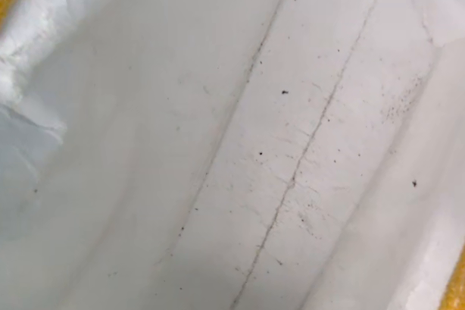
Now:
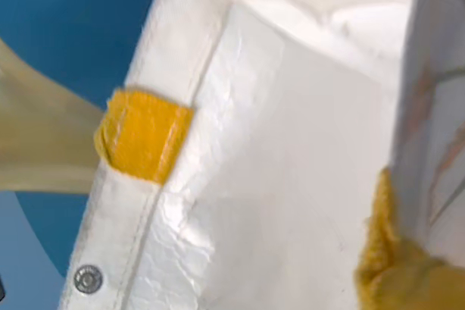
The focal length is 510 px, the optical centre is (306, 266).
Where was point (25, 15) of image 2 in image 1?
out of view
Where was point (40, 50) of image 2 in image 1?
out of view
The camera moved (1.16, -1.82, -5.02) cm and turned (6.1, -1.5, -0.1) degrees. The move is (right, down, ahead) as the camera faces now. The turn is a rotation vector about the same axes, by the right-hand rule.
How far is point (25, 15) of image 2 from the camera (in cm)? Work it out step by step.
Same point in image 1: out of view, so can't triangulate
Depth by eye ≈ 60.1 cm
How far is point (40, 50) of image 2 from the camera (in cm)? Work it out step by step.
Same point in image 1: out of view, so can't triangulate
Depth by eye ≈ 62.0 cm
